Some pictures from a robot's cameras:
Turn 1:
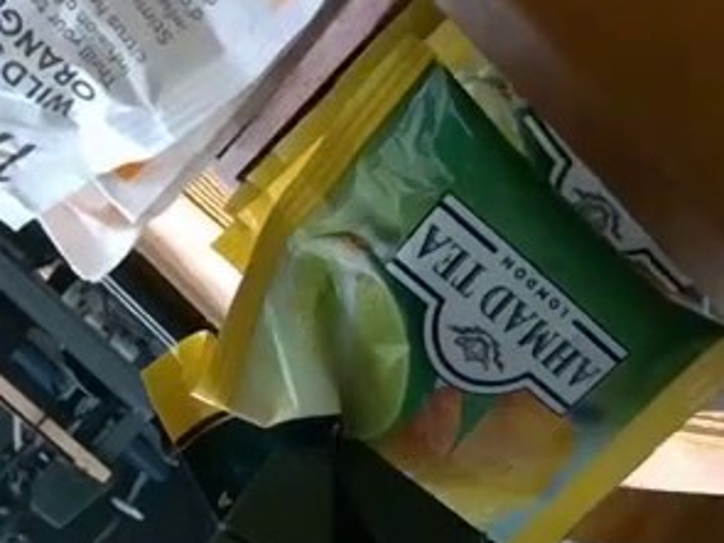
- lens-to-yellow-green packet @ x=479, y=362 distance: 0.10 m.
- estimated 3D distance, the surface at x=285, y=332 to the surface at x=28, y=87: 0.04 m.
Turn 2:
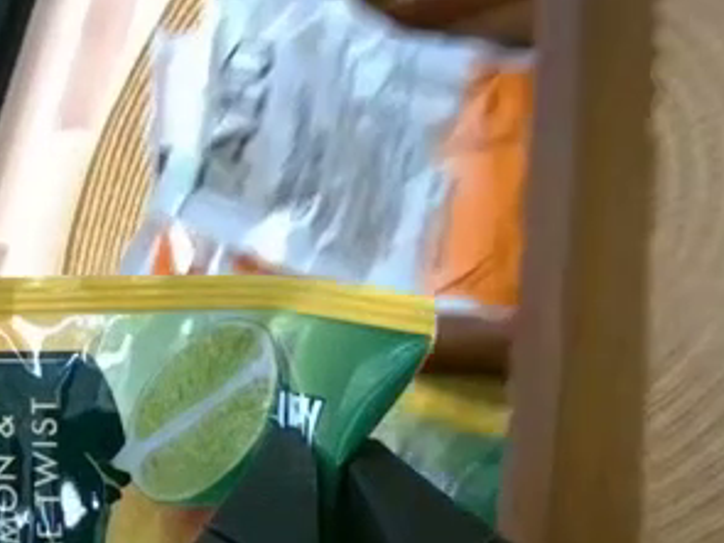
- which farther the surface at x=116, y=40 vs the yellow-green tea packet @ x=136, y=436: The surface at x=116, y=40.
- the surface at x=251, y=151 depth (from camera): 0.15 m.
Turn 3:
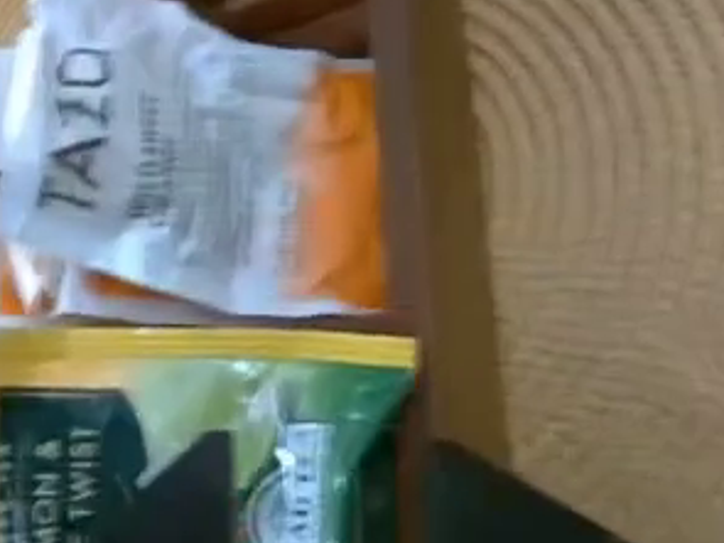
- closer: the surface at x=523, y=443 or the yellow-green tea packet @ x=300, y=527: The yellow-green tea packet @ x=300, y=527.
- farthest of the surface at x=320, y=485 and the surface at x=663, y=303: The surface at x=663, y=303.
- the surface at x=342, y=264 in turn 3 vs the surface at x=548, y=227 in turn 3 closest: The surface at x=342, y=264 in turn 3.
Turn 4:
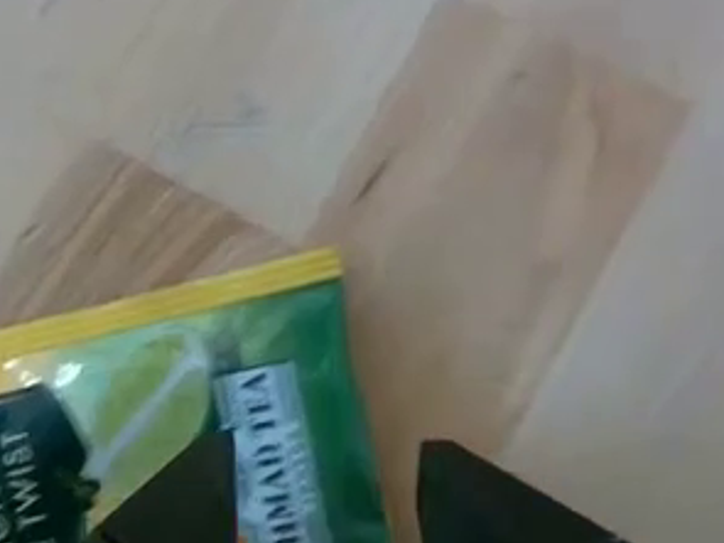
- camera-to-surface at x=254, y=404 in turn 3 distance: 0.14 m.
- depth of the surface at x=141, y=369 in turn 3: 0.14 m.
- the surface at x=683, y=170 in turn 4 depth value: 0.14 m.
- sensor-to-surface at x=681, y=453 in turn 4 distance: 0.13 m.
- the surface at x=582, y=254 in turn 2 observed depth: 0.15 m.
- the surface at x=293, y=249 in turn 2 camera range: 0.15 m.
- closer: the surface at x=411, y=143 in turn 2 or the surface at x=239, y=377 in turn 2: The surface at x=239, y=377 in turn 2.
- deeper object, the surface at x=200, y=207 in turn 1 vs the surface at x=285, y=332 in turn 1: The surface at x=200, y=207 in turn 1.
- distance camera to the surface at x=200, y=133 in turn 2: 0.15 m.
